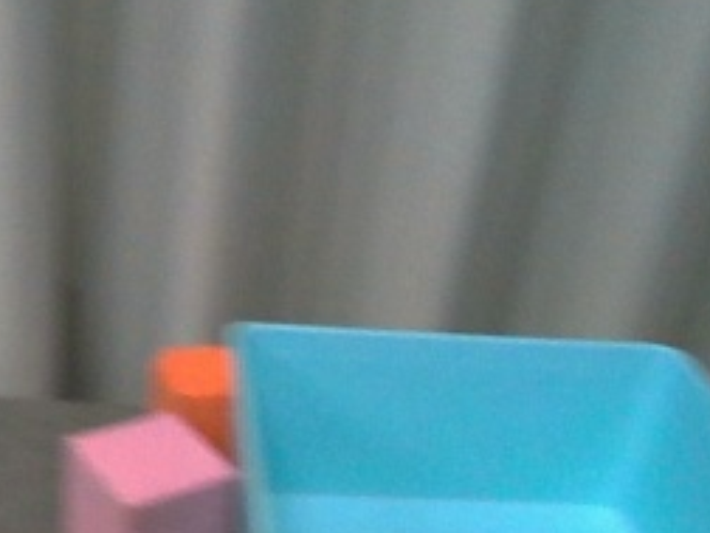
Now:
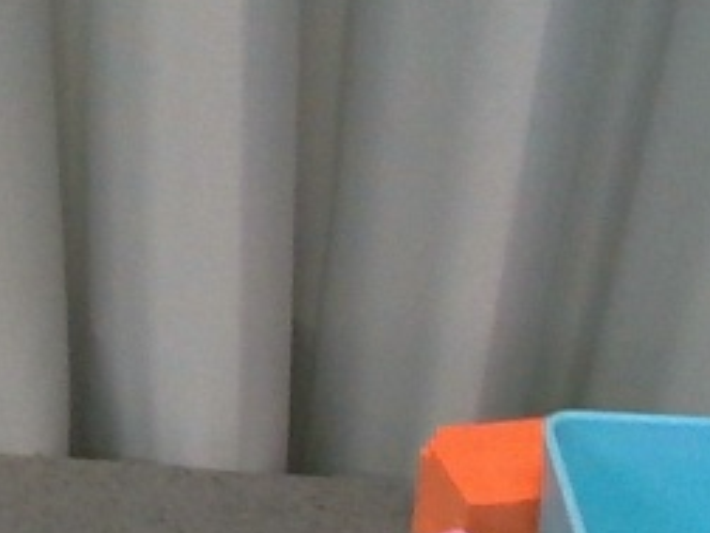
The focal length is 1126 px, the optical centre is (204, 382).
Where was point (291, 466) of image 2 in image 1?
[61, 394]
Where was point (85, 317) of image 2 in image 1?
out of view
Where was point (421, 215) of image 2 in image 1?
[159, 188]
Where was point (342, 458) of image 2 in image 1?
[103, 387]
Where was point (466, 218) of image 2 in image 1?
[191, 189]
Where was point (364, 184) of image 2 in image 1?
[116, 163]
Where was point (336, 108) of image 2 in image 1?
[92, 101]
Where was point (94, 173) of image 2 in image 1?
out of view
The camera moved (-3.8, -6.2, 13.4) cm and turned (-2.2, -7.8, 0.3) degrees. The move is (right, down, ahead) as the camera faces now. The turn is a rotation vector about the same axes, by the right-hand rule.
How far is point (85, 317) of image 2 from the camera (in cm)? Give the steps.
In image 1: out of view, so can't triangulate
Depth by eye ~ 57.2 cm
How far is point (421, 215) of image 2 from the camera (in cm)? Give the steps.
In image 1: (159, 188)
Lens distortion: small
With the camera's turn undone = (159, 188) rotated by (2.2, 7.8, -0.3) degrees = (312, 142)
Parallax in x = 312 - 421 = -109 px
Pixels from centre = 312 - 204 = 108 px
Depth = (focal length * move right - pixels from centre * move ahead) / parallax = (1126 * (-3.8) - 108 * 13.4) / (-109) = (-4278.8 - 1447.2) / (-109) = -5726 / (-109) = 52.5 cm
